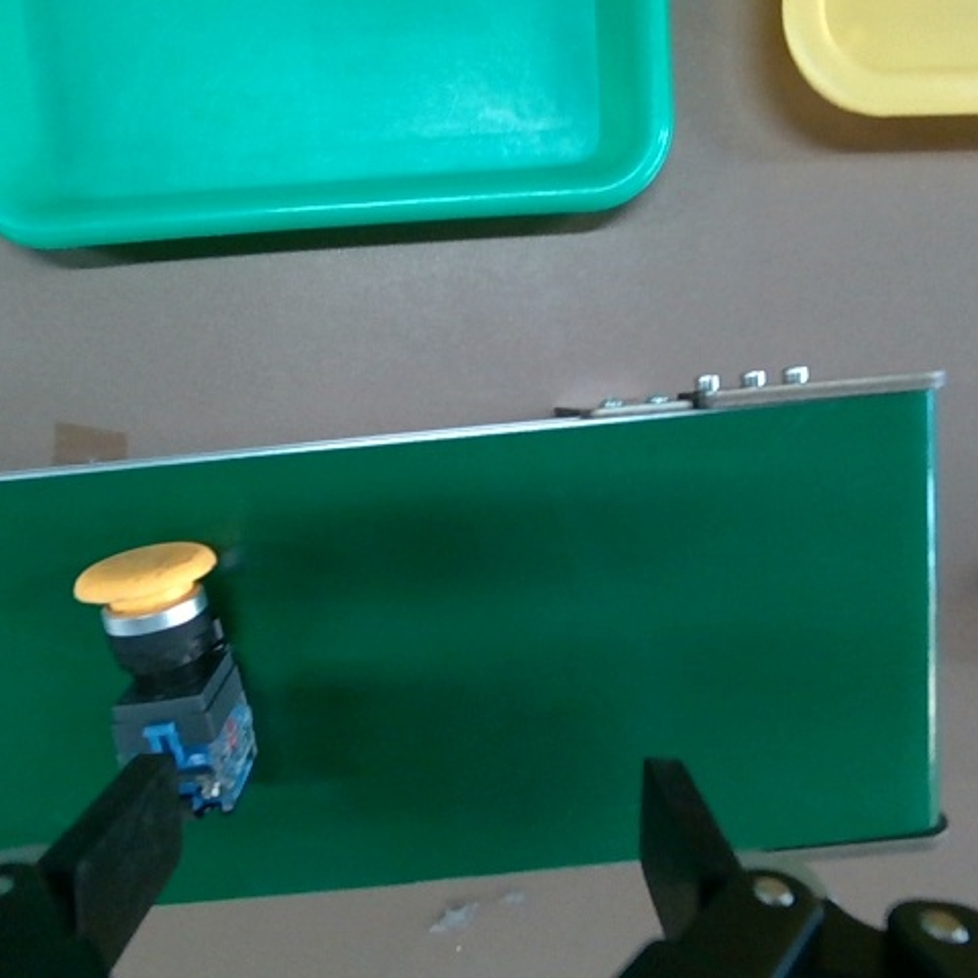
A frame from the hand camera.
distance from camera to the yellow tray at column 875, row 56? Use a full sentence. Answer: Measured from the camera, the yellow tray at column 875, row 56 is 29.3 centimeters away.
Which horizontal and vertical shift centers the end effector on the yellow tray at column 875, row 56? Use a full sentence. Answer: The alignment correction needed for the yellow tray at column 875, row 56 in the gripper's own frame is 16.4 centimeters right and 20.7 centimeters up.
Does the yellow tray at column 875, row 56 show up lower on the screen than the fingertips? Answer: No.
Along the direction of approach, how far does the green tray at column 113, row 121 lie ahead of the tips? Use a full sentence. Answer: Measured along the approach axis, the fingertips are short of the green tray at column 113, row 121 by 15.5 centimeters.
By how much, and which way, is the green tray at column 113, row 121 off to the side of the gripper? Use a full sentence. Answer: The arm's lateral step to align the jaws with the green tray at column 113, row 121 is 12.3 centimeters left.
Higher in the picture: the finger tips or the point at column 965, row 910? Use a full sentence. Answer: The finger tips are higher in the picture.
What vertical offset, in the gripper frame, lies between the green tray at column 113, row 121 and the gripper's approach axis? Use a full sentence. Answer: The vertical component of the green tray at column 113, row 121's offset from the gripper axis, in the wrist image, is 18.4 centimeters up.
